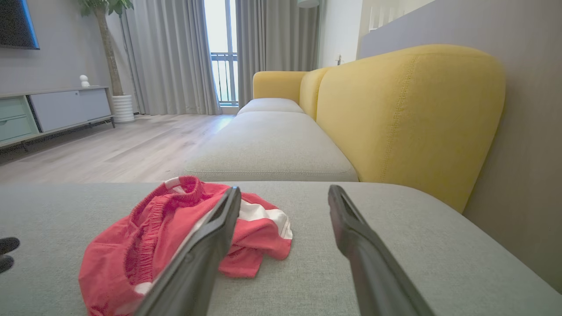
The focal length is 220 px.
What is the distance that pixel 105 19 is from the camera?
8.453 ft

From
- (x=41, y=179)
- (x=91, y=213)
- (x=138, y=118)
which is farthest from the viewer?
(x=138, y=118)

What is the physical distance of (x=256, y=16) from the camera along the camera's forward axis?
3177 mm

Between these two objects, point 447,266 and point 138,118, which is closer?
point 447,266

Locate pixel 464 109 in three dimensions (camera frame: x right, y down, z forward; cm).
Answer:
(44.8, -16.2, 51.4)

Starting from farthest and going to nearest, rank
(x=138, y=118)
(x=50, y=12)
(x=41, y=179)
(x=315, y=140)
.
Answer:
(x=138, y=118), (x=50, y=12), (x=41, y=179), (x=315, y=140)

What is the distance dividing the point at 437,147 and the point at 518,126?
0.19m

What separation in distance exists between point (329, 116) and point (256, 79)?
1.86m

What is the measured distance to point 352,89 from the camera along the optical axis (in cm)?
82.6

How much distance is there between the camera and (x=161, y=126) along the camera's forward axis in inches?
109.31

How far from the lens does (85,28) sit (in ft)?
8.34

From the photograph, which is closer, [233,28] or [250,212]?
[250,212]

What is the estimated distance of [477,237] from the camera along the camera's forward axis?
329 millimetres

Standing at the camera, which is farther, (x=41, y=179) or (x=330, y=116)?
(x=41, y=179)

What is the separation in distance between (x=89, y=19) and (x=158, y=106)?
1.38 m

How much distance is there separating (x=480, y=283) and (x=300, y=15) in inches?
152.81

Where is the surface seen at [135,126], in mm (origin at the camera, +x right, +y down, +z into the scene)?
(-1915, -648, 2801)

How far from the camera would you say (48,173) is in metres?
1.41

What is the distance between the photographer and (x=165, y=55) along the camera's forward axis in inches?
132.40

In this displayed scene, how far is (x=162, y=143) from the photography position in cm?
208.9

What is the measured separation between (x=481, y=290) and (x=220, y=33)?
163.36 inches

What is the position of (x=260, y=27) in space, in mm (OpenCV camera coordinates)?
(-321, -2241, 3238)

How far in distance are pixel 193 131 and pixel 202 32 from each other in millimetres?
1809
